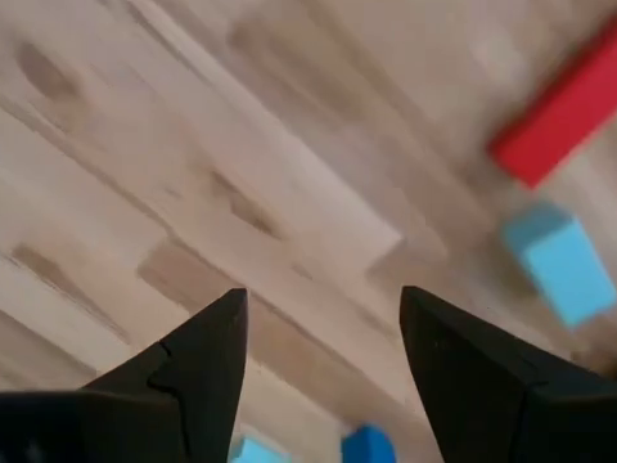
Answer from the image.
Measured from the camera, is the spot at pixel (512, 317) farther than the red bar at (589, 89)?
Yes
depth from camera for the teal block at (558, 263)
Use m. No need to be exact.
Approximately 0.22 metres
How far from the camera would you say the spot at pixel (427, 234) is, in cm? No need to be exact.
Approximately 25 centimetres
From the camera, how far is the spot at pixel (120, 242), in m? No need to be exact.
Approximately 0.25 metres
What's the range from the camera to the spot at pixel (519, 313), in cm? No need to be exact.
Approximately 28 centimetres
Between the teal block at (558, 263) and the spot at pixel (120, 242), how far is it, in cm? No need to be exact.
Approximately 25 centimetres
